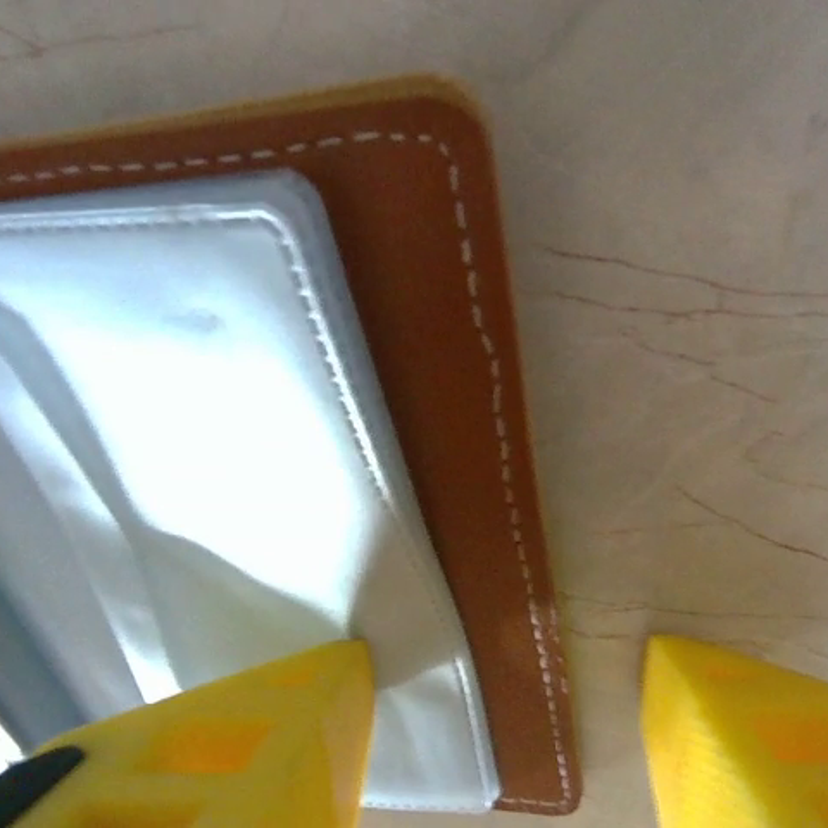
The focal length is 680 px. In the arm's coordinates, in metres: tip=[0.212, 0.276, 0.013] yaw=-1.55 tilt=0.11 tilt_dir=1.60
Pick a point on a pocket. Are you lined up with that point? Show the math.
Pocket: at (209, 430)
Where the gripper would land: (505, 665)
Gap right in the image ≈ -0.034 m
Gap up in the image ≈ 0.037 m
Image right, in the arm's axes = (cos(yaw), sin(yaw)) = (cos(-1.55), sin(-1.55)) = (0.021, -1.000)
Image up, in the arm's axes = (-sin(yaw), cos(yaw)) = (1.000, 0.021)
Move = gap right * image right + gap up * image up = -0.034 * (0.021, -1.000) + 0.037 * (1.000, 0.021) = (0.036, 0.035) m
New position = tip + move = (0.212, 0.276) + (0.036, 0.035) = (0.248, 0.311) m
Length of the move = sqrt(0.036^2 + 0.035^2) = 0.050 m
Lined up (within 0.02 m)? 0.050 >= 0.02, so no
